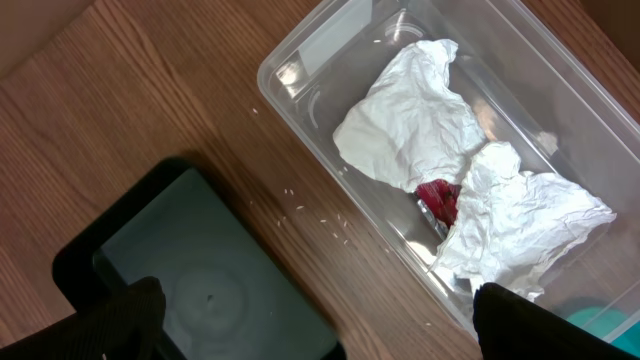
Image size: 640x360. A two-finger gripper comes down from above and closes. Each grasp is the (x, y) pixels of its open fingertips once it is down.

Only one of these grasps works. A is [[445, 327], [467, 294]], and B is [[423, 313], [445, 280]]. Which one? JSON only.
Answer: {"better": "A", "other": "slips"}

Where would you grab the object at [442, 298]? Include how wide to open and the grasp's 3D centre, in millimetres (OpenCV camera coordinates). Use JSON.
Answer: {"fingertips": [[442, 314], [457, 296]], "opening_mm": 25, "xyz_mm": [132, 128, 332]}

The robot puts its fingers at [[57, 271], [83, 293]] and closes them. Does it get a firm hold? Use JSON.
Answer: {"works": false, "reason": "finger_hits_object"}

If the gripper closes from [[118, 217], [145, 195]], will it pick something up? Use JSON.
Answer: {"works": false, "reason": "too_narrow"}

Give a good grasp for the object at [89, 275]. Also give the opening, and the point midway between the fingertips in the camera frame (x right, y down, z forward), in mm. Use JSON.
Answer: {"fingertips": [[109, 204], [135, 225]], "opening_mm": 38, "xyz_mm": [-219, 37, 354]}

